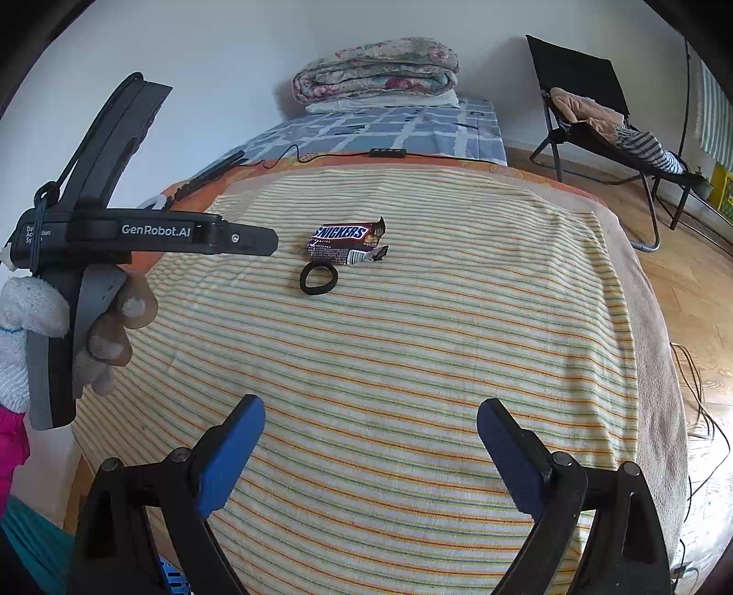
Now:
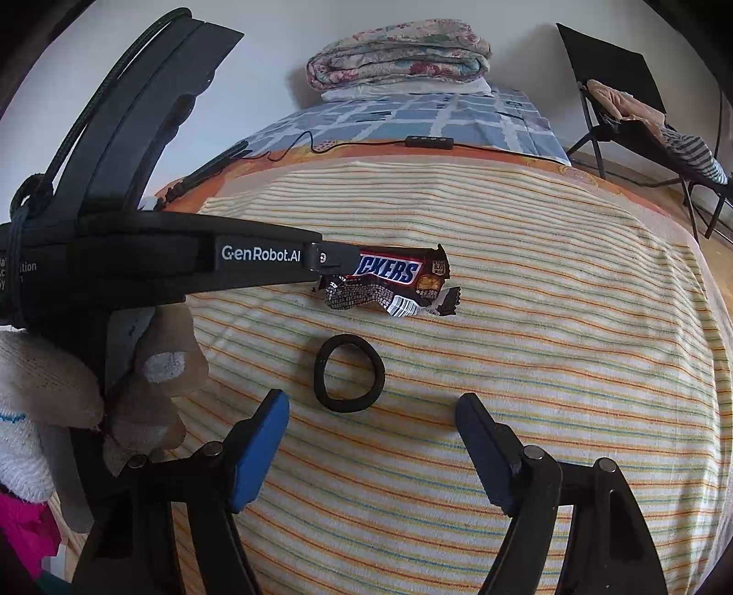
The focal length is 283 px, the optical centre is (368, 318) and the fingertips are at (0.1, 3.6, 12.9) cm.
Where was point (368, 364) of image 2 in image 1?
[329, 275]
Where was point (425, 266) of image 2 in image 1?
[370, 230]
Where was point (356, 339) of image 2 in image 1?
[323, 262]
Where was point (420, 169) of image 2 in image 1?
[373, 173]
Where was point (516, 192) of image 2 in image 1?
[439, 184]
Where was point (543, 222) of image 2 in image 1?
[451, 201]
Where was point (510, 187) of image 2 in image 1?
[434, 182]
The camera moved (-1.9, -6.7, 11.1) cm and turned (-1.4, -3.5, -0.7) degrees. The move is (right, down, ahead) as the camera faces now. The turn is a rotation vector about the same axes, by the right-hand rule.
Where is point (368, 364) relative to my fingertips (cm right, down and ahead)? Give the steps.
Match in image 1: (329, 275)
Lens distortion: small
Corrected for the turn = (329, 275) rotated by (1.4, 3.5, 0.7) degrees = (347, 268)
Parallax in y = 268 - 364 = -96 px
Pixels from centre = 268 - 318 = -50 px
Depth = (focal length * move down - pixels from centre * move ahead) / parallax = (283 * (-6.7) - (-50) * 11.1) / (-96) = (-1896.1 - (-555)) / (-96) = -1341.1 / (-96) = 14.0 cm
Right of the camera = (x - centre x) * depth / focal length = (368 - 368) * 14.0 / 283 = 0.0 cm
Down from the camera = (y - centre y) * depth / focal length = (364 - 318) * 14.0 / 283 = 2.3 cm
Offset = (right, down, depth) - fingertips = (0.0, 2.3, 14.0) - (0.1, 3.6, 12.9) = (-0.1, -1.3, 1.1) cm
Between the fingers? maybe
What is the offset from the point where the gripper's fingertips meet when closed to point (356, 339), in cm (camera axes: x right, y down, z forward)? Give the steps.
Match in image 1: (323, 262)
Lens distortion: small
Corrected for the turn = (323, 262) rotated by (1.4, 3.5, 0.7) degrees = (341, 255)
Parallax in y = 255 - 339 = -84 px
Pixels from centre = 255 - 318 = -63 px
Depth = (focal length * move down - pixels from centre * move ahead) / parallax = (283 * (-6.7) - (-63) * 11.1) / (-84) = (-1896.1 - (-699.3)) / (-84) = -1196.8 / (-84) = 14.2 cm
Right of the camera = (x - centre x) * depth / focal length = (356 - 368) * 14.2 / 283 = -0.6 cm
Down from the camera = (y - centre y) * depth / focal length = (339 - 318) * 14.2 / 283 = 1.1 cm
Offset = (right, down, depth) - fingertips = (-0.6, 1.1, 14.2) - (0.1, 3.6, 12.9) = (-0.7, -2.5, 1.3) cm
Between the fingers? no
